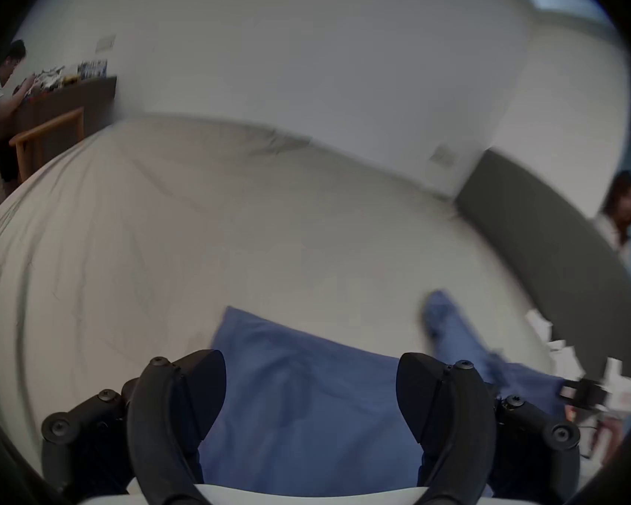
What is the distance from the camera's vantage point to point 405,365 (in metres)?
0.088

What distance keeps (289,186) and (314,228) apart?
0.460ft

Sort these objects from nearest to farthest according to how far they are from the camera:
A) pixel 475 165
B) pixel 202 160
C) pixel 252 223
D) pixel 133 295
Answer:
1. pixel 133 295
2. pixel 252 223
3. pixel 202 160
4. pixel 475 165

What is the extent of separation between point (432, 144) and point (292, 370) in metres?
1.263

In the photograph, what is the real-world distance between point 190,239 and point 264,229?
115mm

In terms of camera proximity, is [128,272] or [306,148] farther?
[306,148]

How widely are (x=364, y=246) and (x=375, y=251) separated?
24 mm

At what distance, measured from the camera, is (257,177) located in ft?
1.436

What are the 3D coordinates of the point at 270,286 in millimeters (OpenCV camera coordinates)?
(-56, 42, 258)

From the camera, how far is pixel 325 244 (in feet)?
1.148

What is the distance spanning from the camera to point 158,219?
0.871 feet

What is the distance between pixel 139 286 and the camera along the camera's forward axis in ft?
0.622

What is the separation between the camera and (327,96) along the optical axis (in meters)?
0.821

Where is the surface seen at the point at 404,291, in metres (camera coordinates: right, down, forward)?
(0.149, 0.065, 0.332)

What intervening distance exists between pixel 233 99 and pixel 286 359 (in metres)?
1.099

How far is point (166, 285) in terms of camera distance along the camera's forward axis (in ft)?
0.674

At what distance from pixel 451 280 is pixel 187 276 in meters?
0.495

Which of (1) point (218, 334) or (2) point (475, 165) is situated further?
(2) point (475, 165)

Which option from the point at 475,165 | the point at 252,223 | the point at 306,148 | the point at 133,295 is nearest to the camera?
the point at 133,295

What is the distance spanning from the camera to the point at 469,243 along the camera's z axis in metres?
0.616

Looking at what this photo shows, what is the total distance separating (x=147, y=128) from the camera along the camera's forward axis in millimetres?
482

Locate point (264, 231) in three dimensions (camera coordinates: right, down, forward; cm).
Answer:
(-7.9, -3.4, 32.4)

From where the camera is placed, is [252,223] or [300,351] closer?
[300,351]
